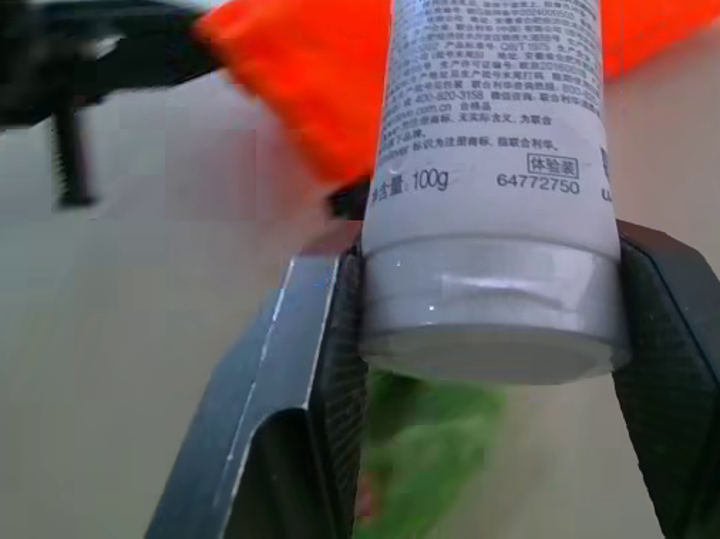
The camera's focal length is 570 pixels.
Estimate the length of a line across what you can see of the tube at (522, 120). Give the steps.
Physical span ≈ 3.4 cm
Edges: (383, 120), (601, 120)
Span in the image = 601 − 383 = 218 px
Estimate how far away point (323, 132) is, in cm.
19.9
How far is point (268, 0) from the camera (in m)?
0.219
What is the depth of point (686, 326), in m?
0.064
